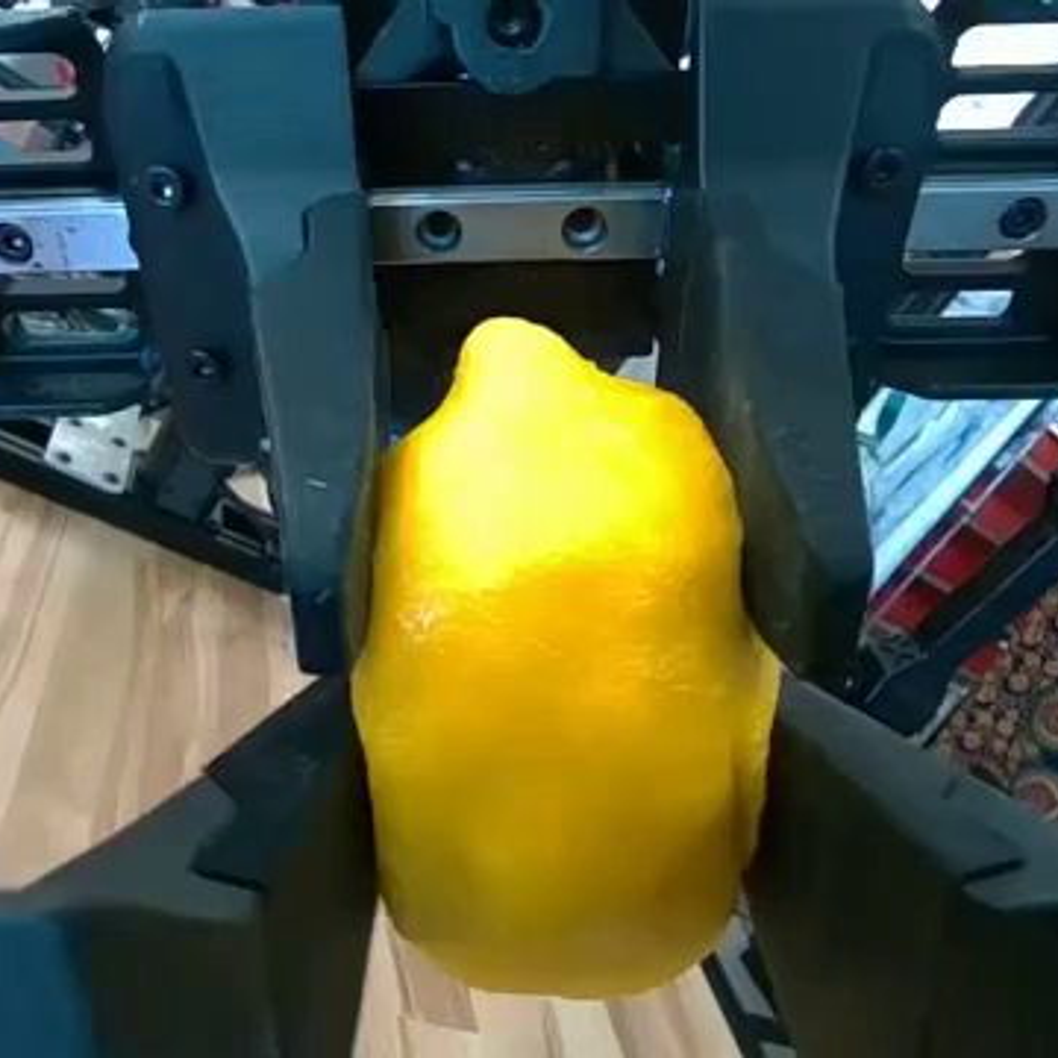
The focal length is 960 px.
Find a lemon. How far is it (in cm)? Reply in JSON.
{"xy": [568, 671], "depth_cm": 7.9}
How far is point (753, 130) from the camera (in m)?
0.106
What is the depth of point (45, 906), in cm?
3.5
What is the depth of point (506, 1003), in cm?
45.1
